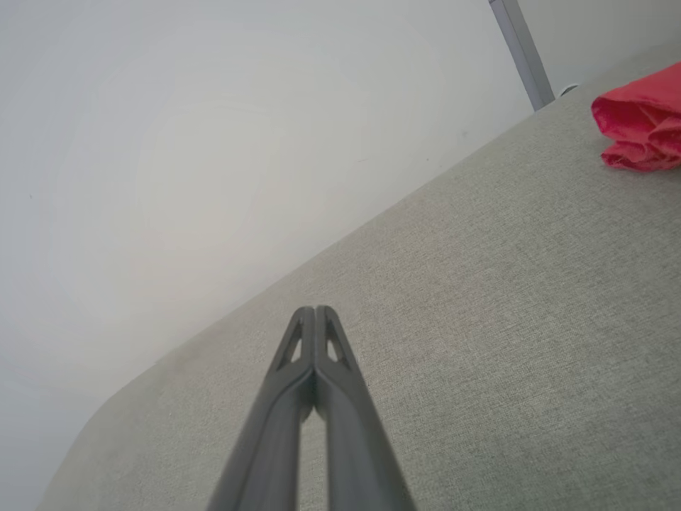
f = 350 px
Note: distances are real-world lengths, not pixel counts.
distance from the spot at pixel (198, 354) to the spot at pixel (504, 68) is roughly 0.595 metres
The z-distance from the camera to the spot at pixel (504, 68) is 0.526 metres.
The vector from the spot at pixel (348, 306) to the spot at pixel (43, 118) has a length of 0.545 metres.
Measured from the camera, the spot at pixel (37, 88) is 0.457 metres away.
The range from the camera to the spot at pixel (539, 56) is 0.523 metres.
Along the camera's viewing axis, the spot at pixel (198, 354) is 0.455 metres out.
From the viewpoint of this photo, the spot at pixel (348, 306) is 0.319 metres away.
